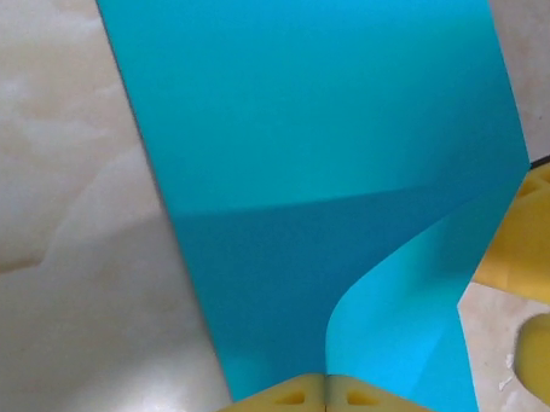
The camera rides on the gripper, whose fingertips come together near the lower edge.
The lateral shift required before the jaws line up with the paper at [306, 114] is 0.5 cm left.
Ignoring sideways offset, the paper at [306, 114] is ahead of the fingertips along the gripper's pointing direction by 5.7 cm.
